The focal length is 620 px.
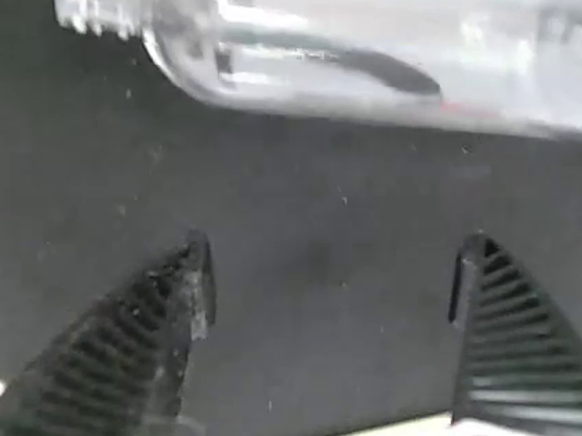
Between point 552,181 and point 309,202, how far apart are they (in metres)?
0.076

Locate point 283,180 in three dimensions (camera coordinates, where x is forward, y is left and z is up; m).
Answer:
(0.172, 0.002, 0.010)

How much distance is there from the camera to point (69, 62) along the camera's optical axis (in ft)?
0.448

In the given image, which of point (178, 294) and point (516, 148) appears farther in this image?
point (516, 148)

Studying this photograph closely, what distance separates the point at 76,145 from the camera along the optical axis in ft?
0.494

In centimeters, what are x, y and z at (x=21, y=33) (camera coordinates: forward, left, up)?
(13.0, 5.8, 4.0)

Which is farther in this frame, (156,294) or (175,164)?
(175,164)

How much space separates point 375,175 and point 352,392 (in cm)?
10.3

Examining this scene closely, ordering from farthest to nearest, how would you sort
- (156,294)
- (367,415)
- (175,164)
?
(367,415)
(175,164)
(156,294)

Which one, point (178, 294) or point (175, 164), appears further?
point (175, 164)

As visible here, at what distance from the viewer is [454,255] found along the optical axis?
20.7 centimetres

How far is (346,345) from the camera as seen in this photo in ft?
0.743

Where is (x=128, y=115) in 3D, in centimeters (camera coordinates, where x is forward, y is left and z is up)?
(14.8, 3.9, 2.5)

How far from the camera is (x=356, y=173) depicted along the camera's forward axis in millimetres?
176

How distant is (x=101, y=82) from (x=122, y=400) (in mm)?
79

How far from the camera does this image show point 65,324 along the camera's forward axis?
18.7 cm

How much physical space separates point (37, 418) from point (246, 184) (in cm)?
9.4

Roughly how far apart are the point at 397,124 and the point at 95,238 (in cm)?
8.8

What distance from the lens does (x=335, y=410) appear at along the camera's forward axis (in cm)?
25.1

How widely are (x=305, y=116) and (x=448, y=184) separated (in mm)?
53

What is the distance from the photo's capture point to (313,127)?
6.39 inches

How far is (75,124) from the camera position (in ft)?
0.482

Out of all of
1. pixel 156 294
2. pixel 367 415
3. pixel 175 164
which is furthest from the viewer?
pixel 367 415
